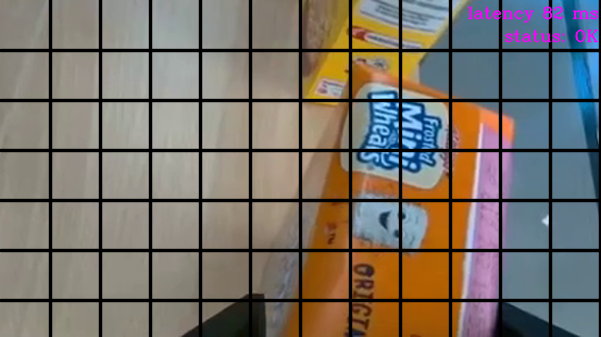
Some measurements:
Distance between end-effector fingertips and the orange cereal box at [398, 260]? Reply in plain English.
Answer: The orange cereal box at [398, 260] is 2.8 cm away.
